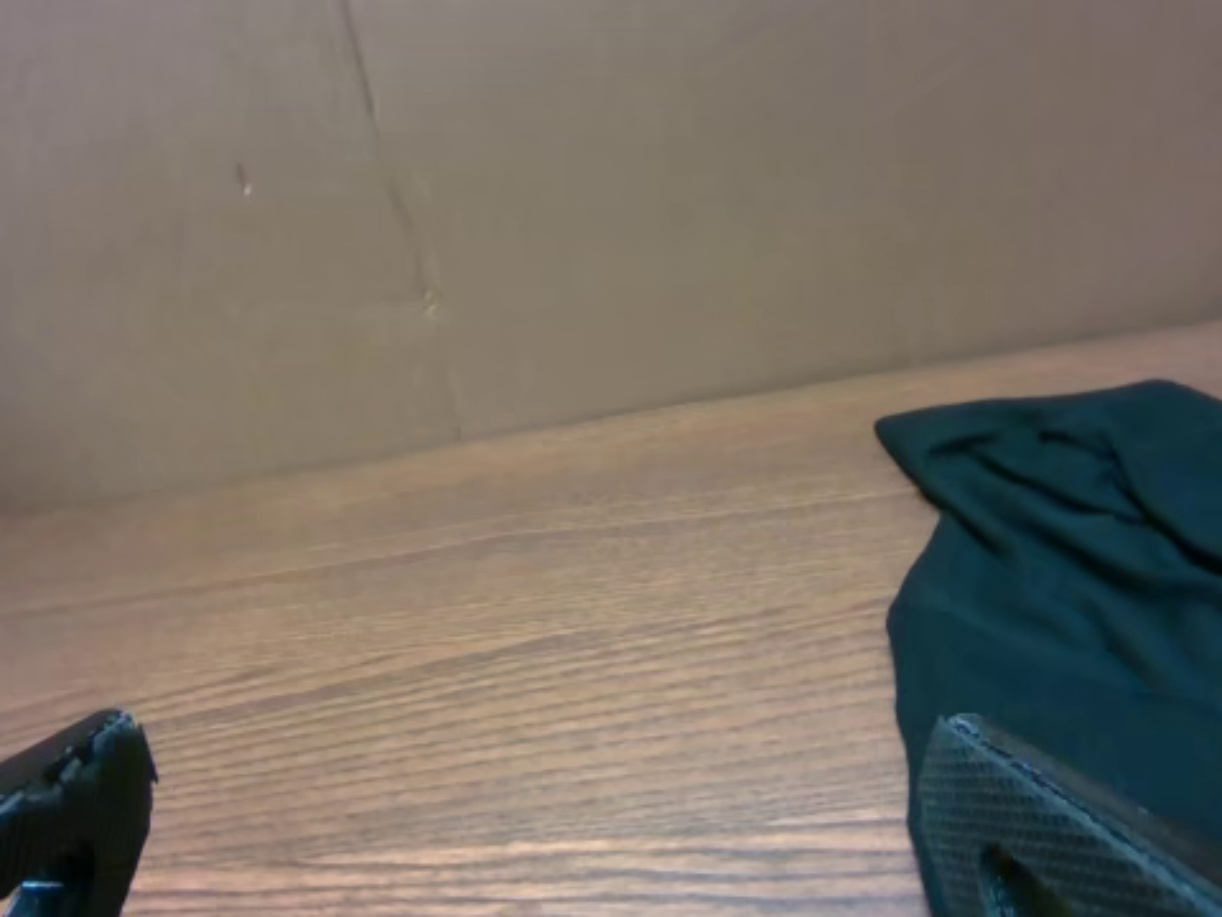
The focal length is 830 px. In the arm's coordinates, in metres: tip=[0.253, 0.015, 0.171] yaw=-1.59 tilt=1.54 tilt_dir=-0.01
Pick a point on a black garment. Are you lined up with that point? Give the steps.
Black garment: pixel (1121, 615)
Where the gripper would land if lowered straight down: below the picture
Error right in the picture: about 0.205 m
Error up in the picture: about 0.202 m
Picture right, in the arm's axes = (cos(yaw), sin(yaw)) = (cos(-1.59), sin(-1.59)) = (-0.019, -1.000)
Picture up, in the arm's axes = (-sin(yaw), cos(yaw)) = (1.000, -0.019)
Move = error right * picture right + error up * picture up = 0.205 * (-0.019, -1.000) + 0.202 * (1.000, -0.019) = (0.198, -0.209) m
New position = tip + move = (0.253, 0.015) + (0.198, -0.209) = (0.451, -0.194) m
Distance to move = sqrt(0.198^2 + (-0.209)^2) = 0.288 m
Lined up (within 0.02 m)? 0.288 >= 0.02, so no
